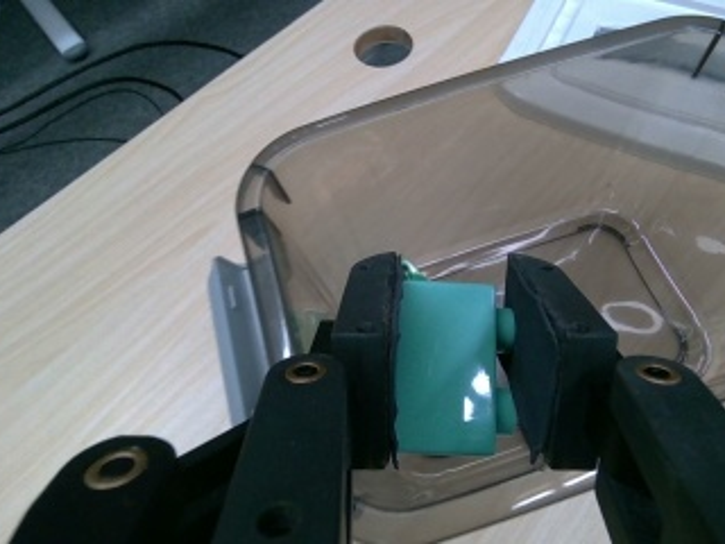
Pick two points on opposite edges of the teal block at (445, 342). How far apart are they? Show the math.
Physical size ≈ 3.5 cm
Opposite edges: (445, 282), (445, 454)
Apparent size = 454 - 282 = 172 px
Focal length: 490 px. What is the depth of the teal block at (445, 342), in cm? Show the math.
Distance from the camera = focal length × physical size / apparent size = 490 × 3.5 / 172 = 10.0 cm
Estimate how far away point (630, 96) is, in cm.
24.8
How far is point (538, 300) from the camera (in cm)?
8.9
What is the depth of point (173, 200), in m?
0.358
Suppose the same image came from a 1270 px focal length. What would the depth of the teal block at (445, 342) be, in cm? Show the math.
Distance from the camera = focal length × physical size / apparent size = 1270 × 3.5 / 172 = 25.8 cm
